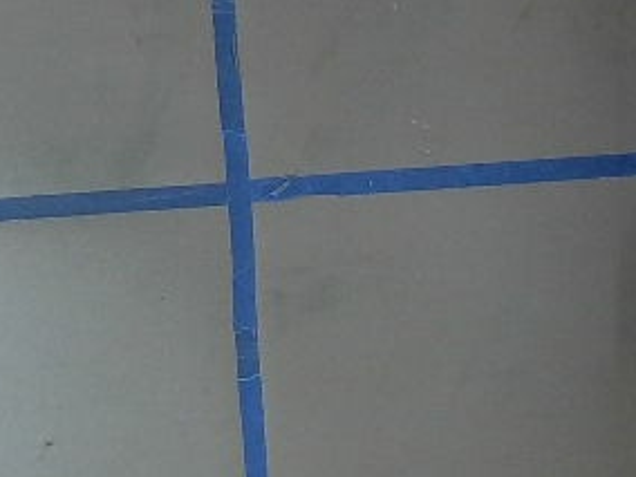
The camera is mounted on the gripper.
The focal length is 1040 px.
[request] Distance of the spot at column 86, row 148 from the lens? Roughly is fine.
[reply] Roughly 44 cm.
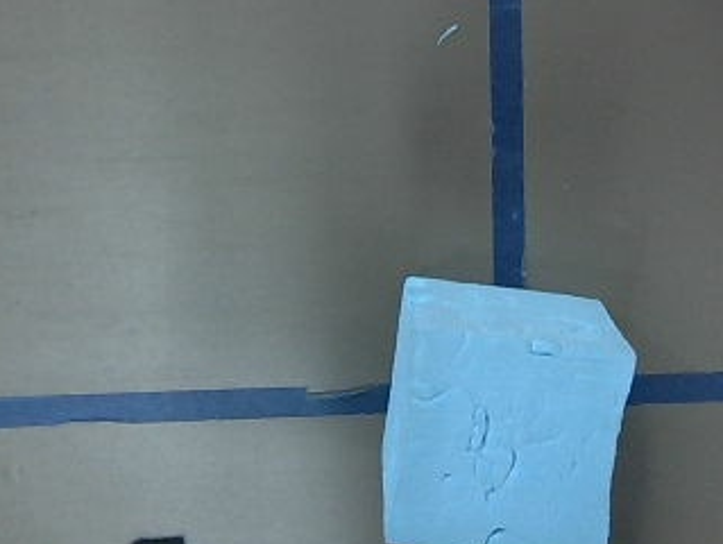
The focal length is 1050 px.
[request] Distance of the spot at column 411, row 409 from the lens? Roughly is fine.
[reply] Roughly 28 cm.
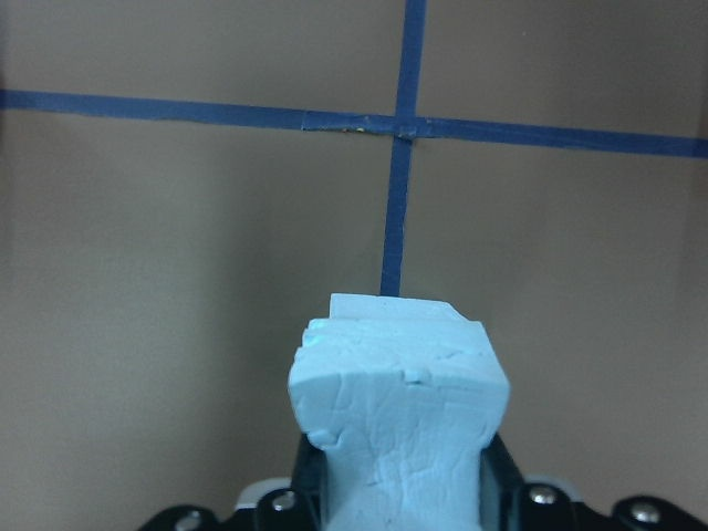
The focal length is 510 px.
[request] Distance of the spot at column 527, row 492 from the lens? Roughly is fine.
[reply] Roughly 11 cm.
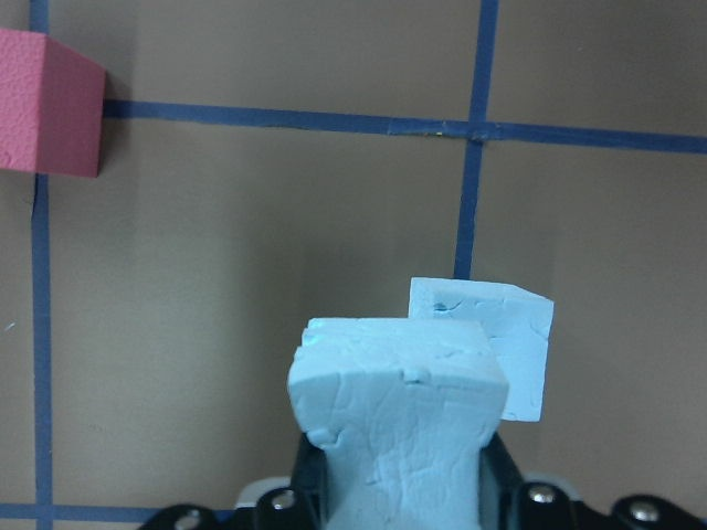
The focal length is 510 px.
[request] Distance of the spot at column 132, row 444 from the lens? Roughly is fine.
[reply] Roughly 31 cm.
